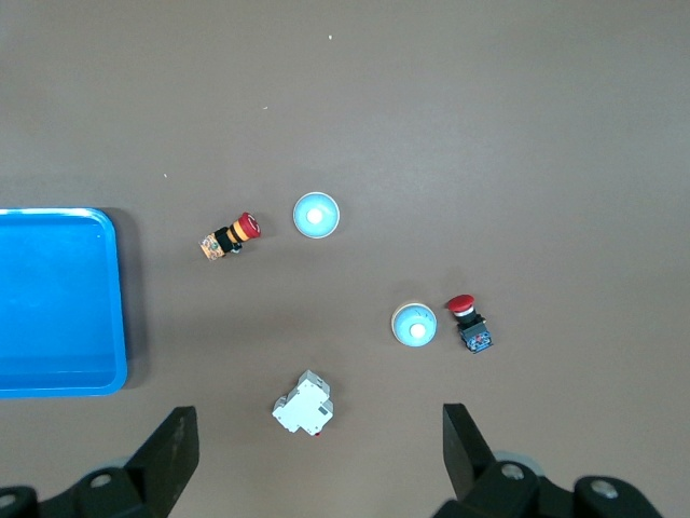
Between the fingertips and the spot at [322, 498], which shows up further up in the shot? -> the fingertips
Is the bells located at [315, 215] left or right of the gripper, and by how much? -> 28 millimeters left
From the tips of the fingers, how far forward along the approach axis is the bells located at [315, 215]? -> 395 millimeters
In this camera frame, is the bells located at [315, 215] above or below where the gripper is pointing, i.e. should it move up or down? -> up
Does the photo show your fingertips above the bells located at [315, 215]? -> no
